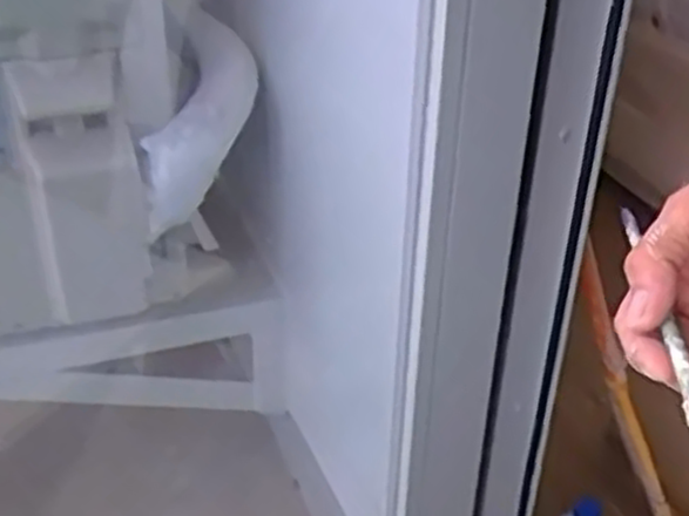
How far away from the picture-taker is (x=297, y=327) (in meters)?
1.39

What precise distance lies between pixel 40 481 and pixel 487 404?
2.184ft

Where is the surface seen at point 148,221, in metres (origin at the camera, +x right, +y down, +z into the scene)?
(-0.246, -0.046, 1.136)

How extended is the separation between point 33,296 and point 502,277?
0.66 meters

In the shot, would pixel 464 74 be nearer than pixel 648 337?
No

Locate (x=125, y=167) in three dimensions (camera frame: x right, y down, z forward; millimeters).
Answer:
(-267, -111, 1104)

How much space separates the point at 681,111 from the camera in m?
1.86

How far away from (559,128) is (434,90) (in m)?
0.15

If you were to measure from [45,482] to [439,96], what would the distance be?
0.83 m

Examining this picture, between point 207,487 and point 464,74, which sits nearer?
point 464,74

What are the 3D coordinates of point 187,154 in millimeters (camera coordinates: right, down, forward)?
(-193, -127, 1112)

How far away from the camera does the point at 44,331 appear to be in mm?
1159

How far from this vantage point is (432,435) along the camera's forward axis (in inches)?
31.56

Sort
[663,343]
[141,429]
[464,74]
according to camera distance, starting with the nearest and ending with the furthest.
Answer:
[663,343], [464,74], [141,429]

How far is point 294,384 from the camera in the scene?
139.6 centimetres

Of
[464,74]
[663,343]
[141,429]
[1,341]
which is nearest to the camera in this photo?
[663,343]

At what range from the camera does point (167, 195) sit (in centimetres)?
110.5

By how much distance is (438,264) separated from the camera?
717mm

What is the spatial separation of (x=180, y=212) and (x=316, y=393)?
429 millimetres

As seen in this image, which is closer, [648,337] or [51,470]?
[648,337]

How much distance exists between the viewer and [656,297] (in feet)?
1.18

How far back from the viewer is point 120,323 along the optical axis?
1171mm

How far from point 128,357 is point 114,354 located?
2.0 cm
